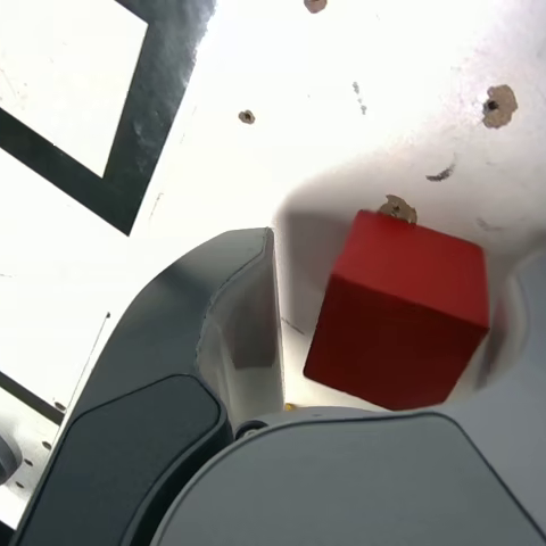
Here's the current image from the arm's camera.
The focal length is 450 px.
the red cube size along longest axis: 2.1 in
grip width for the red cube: 1.5 in
